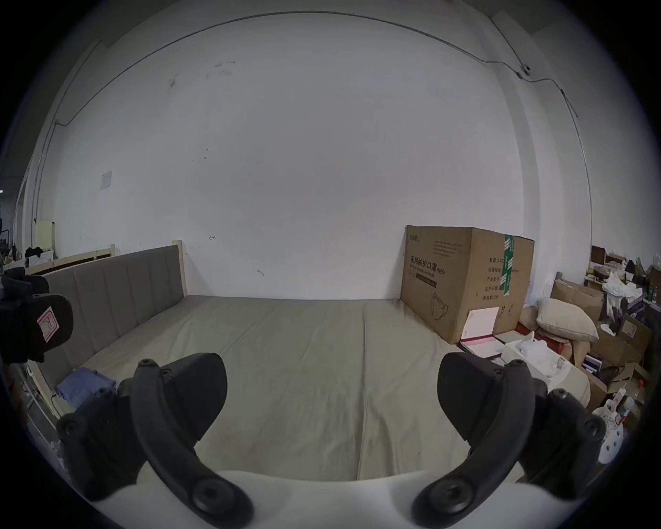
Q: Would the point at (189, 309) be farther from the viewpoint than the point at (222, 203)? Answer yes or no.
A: no
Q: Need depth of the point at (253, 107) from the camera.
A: 0.957 m
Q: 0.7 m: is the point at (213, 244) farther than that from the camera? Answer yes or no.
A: yes
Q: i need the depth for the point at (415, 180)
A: 1.121 m
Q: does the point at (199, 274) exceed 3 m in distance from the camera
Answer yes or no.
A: no
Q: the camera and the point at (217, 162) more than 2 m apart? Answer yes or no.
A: no
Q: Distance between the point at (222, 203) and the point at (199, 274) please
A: 0.496 m
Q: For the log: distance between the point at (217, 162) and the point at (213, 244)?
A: 0.538 m
